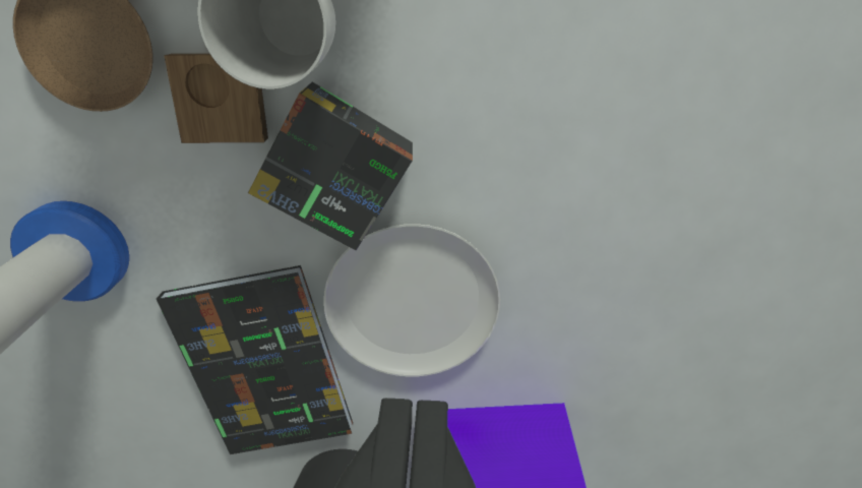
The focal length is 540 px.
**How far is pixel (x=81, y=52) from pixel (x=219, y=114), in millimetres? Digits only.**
110

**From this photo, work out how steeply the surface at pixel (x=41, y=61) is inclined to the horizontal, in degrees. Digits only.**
45

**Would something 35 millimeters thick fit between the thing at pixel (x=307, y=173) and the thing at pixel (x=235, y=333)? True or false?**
true

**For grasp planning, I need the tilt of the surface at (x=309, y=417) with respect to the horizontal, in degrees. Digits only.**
0

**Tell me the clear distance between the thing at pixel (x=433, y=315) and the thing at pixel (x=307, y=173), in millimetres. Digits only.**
7

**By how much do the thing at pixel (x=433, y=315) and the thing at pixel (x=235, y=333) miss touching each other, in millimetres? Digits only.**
12

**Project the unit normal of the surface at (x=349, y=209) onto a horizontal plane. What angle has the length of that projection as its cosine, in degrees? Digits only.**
90

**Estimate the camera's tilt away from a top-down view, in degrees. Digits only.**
25

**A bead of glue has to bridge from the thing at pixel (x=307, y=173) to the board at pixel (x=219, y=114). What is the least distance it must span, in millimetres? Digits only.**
10

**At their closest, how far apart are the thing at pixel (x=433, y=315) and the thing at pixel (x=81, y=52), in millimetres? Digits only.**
200

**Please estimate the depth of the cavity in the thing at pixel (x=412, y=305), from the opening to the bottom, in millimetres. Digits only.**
12

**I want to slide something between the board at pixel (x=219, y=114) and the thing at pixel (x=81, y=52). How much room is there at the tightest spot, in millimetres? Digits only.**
8

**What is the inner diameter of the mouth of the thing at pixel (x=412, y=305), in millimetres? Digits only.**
160

